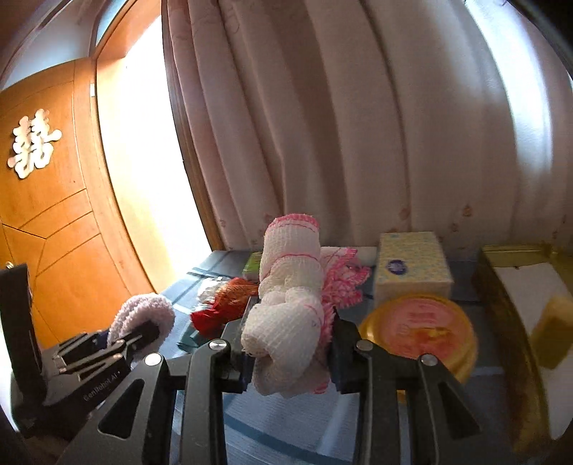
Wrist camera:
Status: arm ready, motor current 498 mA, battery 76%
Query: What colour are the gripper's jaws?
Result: Black
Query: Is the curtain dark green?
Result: No, the curtain is a pale pinkish beige.
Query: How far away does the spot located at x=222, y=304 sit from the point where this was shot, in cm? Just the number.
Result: 27.1
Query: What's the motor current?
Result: 498 mA
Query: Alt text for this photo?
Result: A black gripper holds a rolled white cloth with pink edging above a cluttered table by a curtain.
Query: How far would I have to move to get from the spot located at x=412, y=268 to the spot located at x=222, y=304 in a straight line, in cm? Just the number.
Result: 23.8
